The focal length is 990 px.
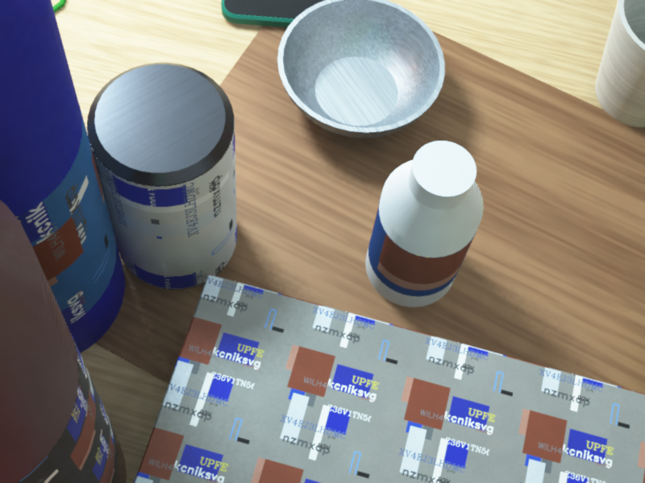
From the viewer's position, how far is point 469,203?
473 mm

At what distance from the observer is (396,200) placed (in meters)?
0.48

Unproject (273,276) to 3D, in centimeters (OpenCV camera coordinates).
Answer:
(-2.7, 1.9, 54.6)

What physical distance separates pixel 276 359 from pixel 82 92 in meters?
0.23

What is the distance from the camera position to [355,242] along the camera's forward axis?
559 mm

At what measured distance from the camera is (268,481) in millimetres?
439

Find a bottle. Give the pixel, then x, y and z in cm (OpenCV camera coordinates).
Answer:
(424,224), at (4.9, -0.8, 47.1)

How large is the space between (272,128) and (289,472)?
0.23 metres

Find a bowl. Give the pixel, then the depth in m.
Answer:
(360, 66), 0.609 m

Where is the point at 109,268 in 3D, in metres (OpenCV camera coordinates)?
(-0.105, 0.013, 0.488)

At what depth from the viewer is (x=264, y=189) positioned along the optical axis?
0.57m

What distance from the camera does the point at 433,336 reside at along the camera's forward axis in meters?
0.47

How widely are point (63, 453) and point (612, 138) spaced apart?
0.39m

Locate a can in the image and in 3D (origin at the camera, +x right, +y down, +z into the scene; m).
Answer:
[167, 171], at (-0.068, -0.030, 0.431)

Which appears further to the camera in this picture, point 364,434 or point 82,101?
point 82,101

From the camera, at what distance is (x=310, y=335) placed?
0.47m

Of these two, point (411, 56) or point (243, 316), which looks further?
point (411, 56)

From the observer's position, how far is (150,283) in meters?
0.53

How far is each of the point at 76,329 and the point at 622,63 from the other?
0.34m
